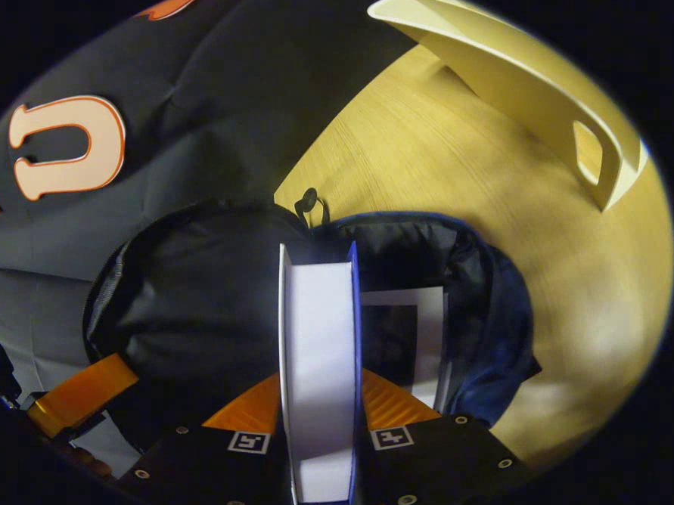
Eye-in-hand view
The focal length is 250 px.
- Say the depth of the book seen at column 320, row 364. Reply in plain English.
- The camera is 106 mm from the book seen at column 320, row 364.
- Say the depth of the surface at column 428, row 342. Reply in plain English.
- The camera is 201 mm from the surface at column 428, row 342.
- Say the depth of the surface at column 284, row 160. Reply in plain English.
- The camera is 528 mm from the surface at column 284, row 160.
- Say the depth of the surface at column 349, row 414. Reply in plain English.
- The camera is 94 mm from the surface at column 349, row 414.
